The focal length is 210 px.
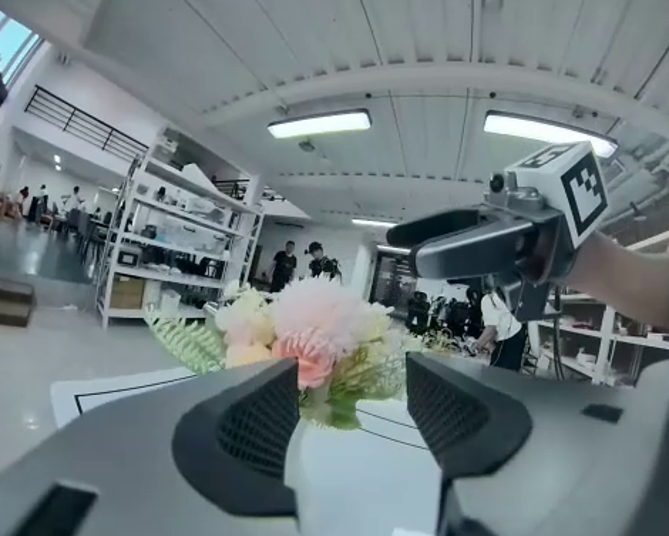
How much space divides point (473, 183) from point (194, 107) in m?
4.230

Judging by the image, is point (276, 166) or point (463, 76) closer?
point (463, 76)

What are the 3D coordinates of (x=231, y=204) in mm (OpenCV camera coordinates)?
(-1564, -930, 2996)

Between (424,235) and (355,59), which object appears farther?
(355,59)

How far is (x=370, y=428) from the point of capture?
0.452 metres

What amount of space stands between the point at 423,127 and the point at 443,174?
40.83 inches

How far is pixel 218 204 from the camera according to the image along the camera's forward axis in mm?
2936

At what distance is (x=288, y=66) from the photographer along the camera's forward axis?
1520 mm

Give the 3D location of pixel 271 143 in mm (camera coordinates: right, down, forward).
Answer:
(-1014, -1928, 2979)

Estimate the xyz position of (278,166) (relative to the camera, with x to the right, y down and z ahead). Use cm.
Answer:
(-108.5, -191.1, 374.7)

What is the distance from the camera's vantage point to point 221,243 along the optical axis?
298.2 centimetres

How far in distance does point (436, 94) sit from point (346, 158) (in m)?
1.716

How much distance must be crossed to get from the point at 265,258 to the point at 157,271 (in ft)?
11.415

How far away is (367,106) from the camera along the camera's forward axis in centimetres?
187.7

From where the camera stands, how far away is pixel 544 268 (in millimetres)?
123

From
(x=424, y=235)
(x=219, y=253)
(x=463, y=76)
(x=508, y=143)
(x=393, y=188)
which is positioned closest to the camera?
(x=424, y=235)

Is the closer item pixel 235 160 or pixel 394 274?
pixel 235 160

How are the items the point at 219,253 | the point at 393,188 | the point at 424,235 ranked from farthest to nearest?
the point at 393,188 > the point at 219,253 > the point at 424,235

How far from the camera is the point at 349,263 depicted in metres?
4.781

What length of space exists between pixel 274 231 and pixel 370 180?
3.191 m

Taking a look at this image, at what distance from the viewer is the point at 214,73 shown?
1.651 m

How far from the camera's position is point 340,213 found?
4.839m

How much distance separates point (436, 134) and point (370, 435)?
271.6cm
